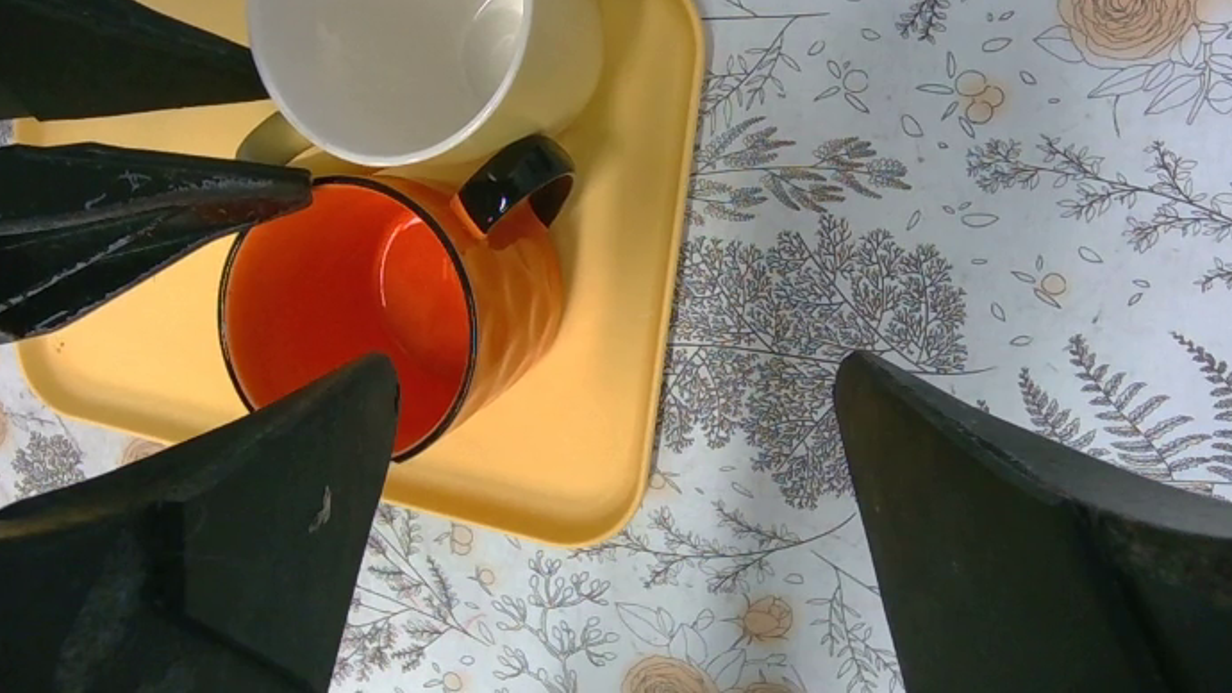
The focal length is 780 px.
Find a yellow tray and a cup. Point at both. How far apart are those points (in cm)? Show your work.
Yellow tray: at (536, 474), depth ≈ 31.1 cm
Cup: at (404, 272), depth ≈ 29.0 cm
Offset across the image ≈ 9.4 cm
Depth offset = 31.1 - 29.0 = 2.1 cm
Total distance = √(offset across the image² + depth offset²) = √(9.4² + 2.1²) = 9.6 cm
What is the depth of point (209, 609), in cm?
8.2
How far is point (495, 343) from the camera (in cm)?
22.6
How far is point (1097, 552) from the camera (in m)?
0.067
